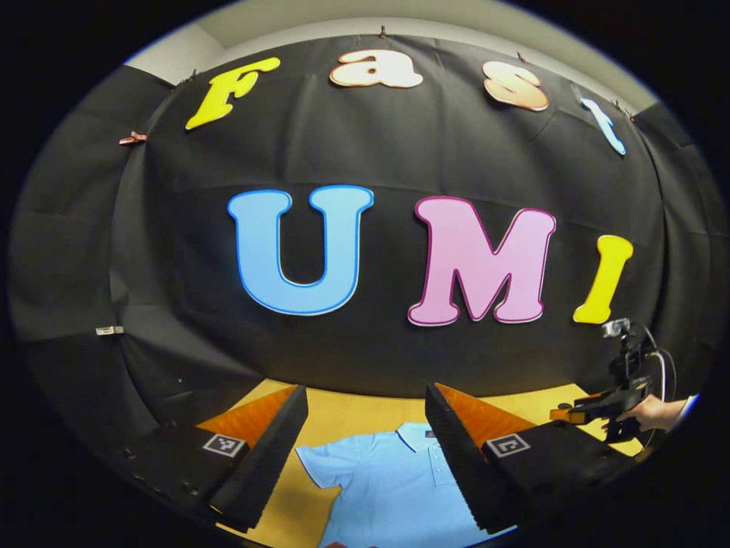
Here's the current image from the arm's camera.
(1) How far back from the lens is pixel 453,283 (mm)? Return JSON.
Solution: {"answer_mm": 507}
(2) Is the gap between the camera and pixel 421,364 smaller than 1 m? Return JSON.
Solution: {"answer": true}
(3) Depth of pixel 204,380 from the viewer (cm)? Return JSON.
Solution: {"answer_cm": 60.8}
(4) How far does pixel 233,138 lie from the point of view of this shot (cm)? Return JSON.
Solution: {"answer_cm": 46.6}
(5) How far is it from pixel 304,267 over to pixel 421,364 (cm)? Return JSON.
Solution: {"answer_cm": 39.2}
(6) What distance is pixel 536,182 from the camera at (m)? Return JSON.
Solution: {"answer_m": 0.436}
